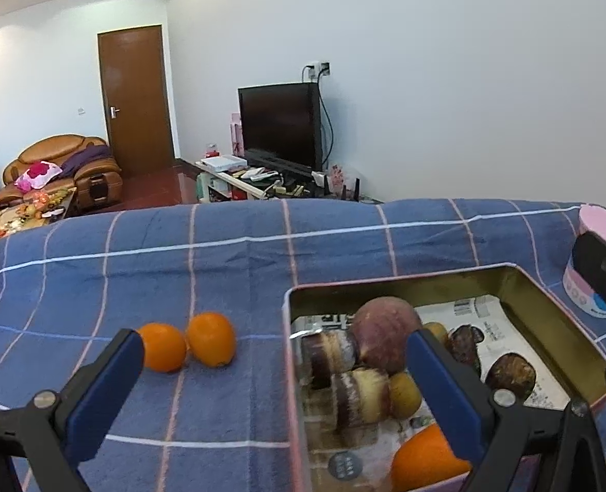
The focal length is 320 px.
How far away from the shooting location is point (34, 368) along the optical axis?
17.3 centimetres

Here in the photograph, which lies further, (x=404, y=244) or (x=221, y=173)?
(x=221, y=173)

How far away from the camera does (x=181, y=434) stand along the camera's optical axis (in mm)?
153

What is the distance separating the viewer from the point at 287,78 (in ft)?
5.560

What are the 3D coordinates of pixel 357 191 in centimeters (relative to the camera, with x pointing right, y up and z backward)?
(23.3, 22.9, -132.4)

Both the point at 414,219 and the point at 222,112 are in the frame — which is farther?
the point at 222,112

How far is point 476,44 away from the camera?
80.7 centimetres

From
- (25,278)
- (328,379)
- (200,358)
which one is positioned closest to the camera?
(328,379)

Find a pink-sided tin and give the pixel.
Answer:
[552, 306]

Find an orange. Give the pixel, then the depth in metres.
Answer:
(425, 461), 0.108 metres

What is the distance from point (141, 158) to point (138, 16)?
2.018m

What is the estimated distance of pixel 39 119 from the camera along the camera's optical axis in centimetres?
259.7

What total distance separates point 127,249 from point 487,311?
1.095 ft

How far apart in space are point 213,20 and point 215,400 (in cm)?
299.4

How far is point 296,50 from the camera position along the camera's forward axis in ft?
5.062

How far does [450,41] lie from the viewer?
881mm

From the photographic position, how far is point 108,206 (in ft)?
8.799

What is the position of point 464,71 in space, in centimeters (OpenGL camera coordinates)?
(59.0, 60.9, -88.9)

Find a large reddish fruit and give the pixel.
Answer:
[386, 327]

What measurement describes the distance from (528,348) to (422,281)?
11.2cm
